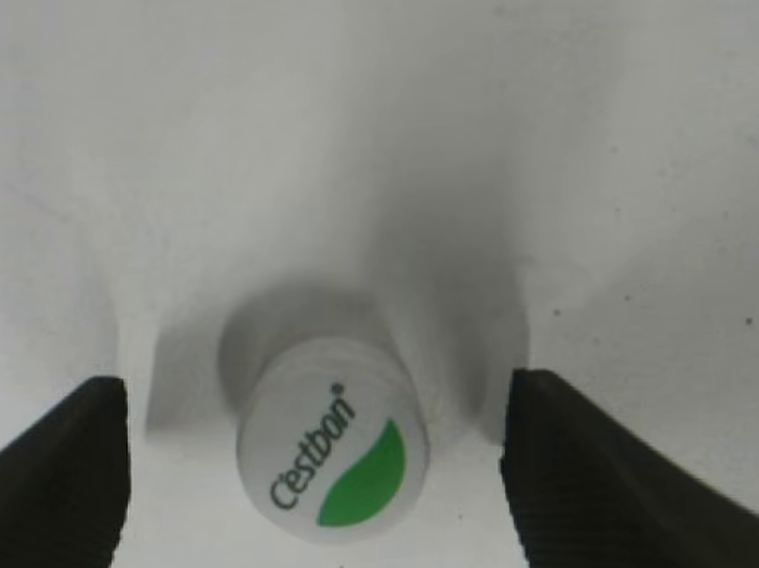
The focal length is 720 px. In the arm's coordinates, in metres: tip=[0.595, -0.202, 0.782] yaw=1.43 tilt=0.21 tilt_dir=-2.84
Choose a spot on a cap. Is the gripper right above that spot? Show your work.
Cap: at (332, 451)
Where the gripper would land: (319, 429)
Error right in the image ≈ 0.004 m
Error up in the image ≈ 0.004 m
Image right, in the arm's axes = (cos(yaw), sin(yaw)) = (cos(1.43), sin(1.43)) = (0.140, 0.990)
Image up, in the arm's axes = (-sin(yaw), cos(yaw)) = (-0.990, 0.140)
Move = error right × image right + error up × image up = 0.004 × (0.140, 0.990) + 0.004 × (-0.990, 0.140) = (-0.003, 0.005) m
Goal = tip + move = (0.595, -0.202) + (-0.003, 0.005) = (0.592, -0.197) m
Distance to move = √((-0.003)² + 0.005²) = 0.006 m
Lined up (within 0.02 m)? 0.006 < 0.02, so yes
